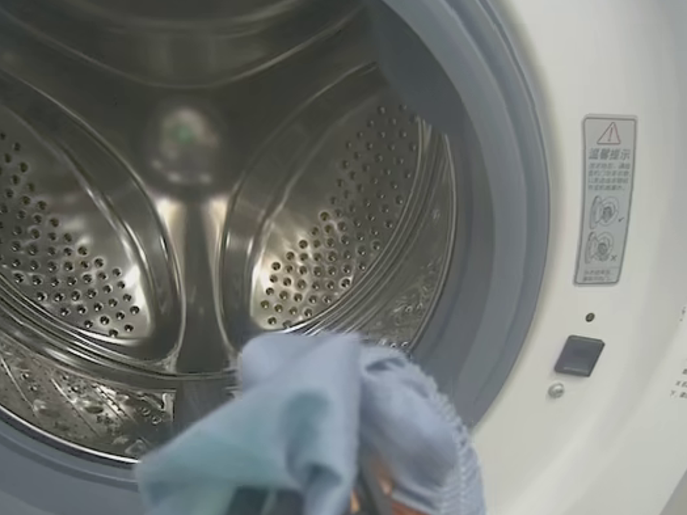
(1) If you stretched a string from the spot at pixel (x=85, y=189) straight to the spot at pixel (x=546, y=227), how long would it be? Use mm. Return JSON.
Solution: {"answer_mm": 418}
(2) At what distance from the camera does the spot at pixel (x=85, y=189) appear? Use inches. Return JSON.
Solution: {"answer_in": 22.2}
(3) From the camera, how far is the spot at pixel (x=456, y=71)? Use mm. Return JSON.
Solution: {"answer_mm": 255}
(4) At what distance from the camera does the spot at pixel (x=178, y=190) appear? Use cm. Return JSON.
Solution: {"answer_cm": 57.3}
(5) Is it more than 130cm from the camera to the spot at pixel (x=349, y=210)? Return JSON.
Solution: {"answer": false}
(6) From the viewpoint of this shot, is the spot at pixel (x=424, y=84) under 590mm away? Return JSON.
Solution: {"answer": true}
